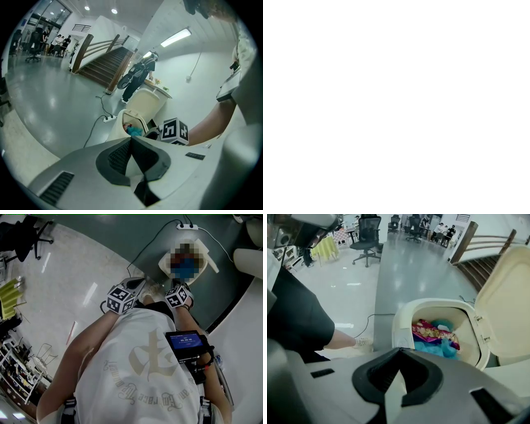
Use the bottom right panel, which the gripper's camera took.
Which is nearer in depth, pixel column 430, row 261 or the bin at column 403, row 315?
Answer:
bin at column 403, row 315
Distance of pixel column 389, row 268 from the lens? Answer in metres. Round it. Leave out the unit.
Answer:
0.91
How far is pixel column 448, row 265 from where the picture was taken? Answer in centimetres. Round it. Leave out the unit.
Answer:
135
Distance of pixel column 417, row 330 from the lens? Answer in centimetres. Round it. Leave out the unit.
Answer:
24
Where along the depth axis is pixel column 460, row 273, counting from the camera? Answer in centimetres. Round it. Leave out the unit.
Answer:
129
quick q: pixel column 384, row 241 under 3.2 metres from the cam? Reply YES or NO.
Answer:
YES
